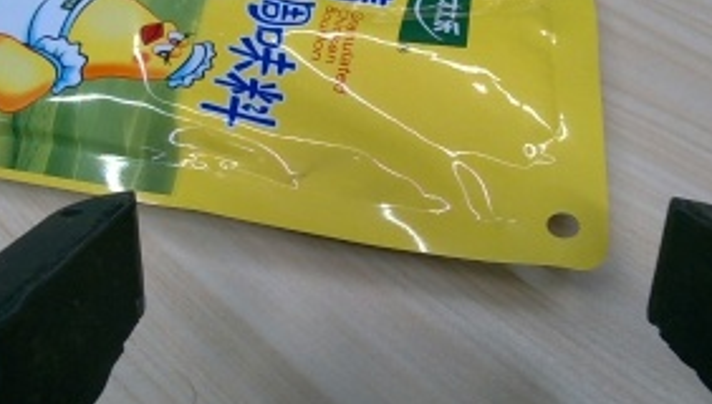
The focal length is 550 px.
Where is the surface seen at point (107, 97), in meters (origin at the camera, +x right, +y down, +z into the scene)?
(-0.066, -0.028, 0.141)

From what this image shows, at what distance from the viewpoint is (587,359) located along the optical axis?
0.415ft

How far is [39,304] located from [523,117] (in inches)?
4.62

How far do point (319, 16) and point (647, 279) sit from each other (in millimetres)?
109

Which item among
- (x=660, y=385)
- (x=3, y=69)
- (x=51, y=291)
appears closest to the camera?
(x=51, y=291)

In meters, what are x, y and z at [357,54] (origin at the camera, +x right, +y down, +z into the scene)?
(0.000, -0.040, 0.147)

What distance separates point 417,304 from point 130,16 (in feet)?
0.36

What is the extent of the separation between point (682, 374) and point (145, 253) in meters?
0.13

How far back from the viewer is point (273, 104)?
0.14 m

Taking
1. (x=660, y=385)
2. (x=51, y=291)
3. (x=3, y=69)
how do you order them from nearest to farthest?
(x=51, y=291)
(x=660, y=385)
(x=3, y=69)

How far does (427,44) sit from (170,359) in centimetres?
10.4

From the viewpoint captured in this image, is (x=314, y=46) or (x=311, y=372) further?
(x=314, y=46)

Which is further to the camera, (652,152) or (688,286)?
(652,152)

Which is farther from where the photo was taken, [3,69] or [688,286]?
[3,69]

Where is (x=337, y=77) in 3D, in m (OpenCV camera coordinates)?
(-0.005, -0.033, 0.144)

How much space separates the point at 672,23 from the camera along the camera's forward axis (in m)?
0.18

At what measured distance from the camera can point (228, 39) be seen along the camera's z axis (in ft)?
0.48

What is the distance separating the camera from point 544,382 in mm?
124

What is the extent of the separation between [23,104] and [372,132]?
9.3cm

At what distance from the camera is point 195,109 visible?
0.14m

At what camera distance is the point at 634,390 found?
0.12 metres

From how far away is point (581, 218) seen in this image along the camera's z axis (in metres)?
0.13

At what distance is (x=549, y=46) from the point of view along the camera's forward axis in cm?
15.5
